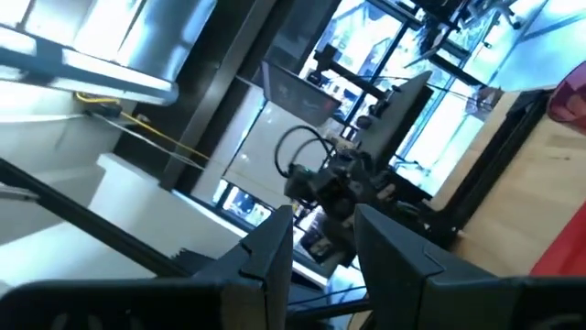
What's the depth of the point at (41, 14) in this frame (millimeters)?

about 1933 mm

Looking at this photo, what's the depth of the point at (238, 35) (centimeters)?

about 324.4 cm

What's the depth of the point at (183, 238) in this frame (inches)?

about 136.9 in

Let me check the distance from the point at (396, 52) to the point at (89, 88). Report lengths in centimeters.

about 290.9 cm

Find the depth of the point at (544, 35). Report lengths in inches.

about 92.7 in

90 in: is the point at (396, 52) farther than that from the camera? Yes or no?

yes

